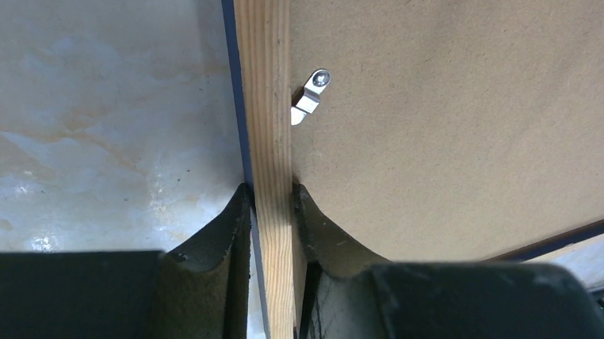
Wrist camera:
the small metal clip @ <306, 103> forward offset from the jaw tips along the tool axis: 15 mm
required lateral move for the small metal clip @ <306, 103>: right
